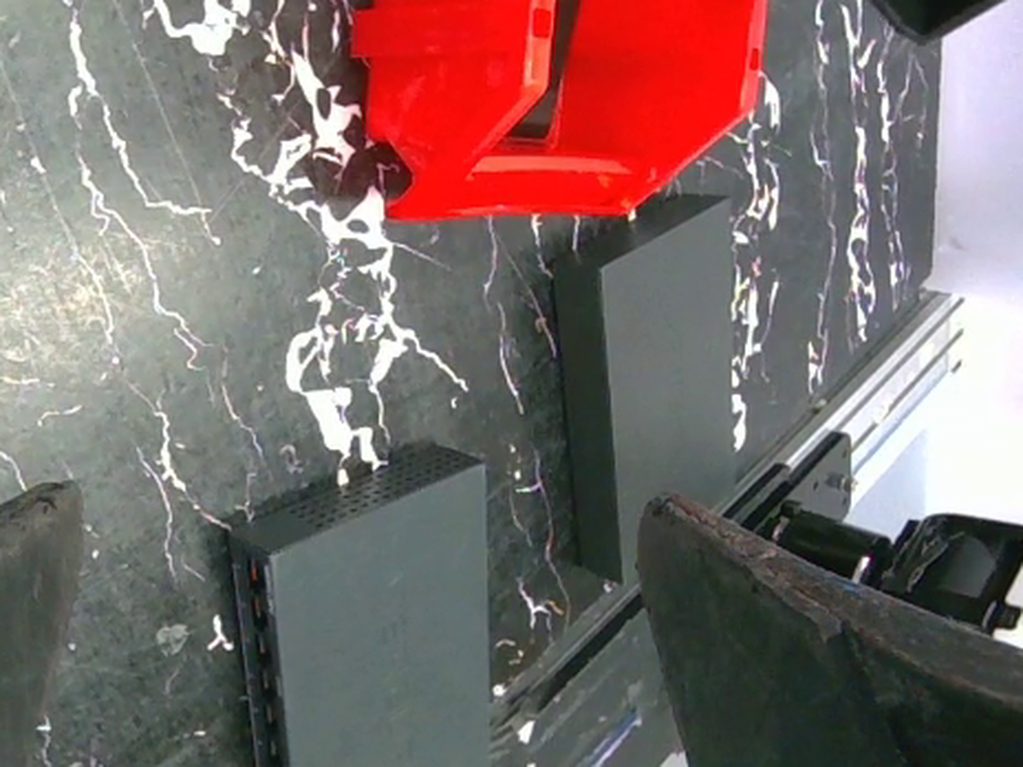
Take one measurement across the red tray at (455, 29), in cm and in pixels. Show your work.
Real span ≈ 13.8 cm
Edges: (353, 39), (761, 39)
Apparent span = 761 - 353 = 408 px
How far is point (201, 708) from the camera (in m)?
0.327
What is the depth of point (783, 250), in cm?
53.1
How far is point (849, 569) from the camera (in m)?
0.544
